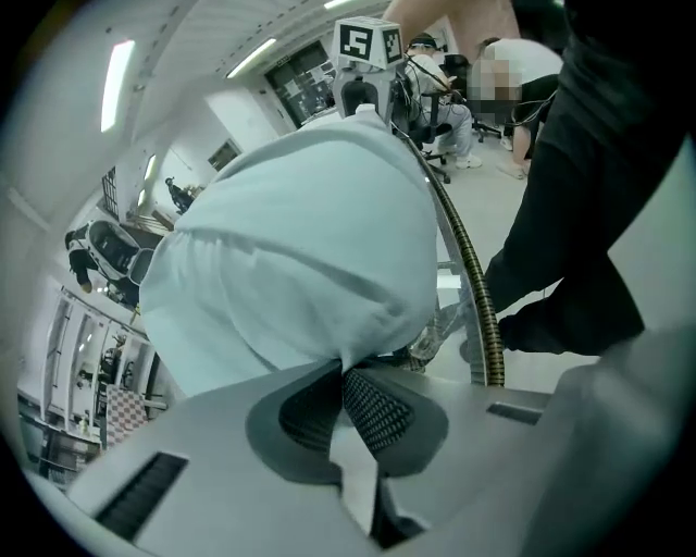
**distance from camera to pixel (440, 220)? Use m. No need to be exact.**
around 0.21m

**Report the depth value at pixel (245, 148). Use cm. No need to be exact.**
around 262cm

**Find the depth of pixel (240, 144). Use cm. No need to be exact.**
around 251cm

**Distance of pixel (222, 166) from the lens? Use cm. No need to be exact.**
around 282cm

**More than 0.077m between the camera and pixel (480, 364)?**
yes

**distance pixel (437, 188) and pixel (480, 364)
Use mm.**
around 247mm

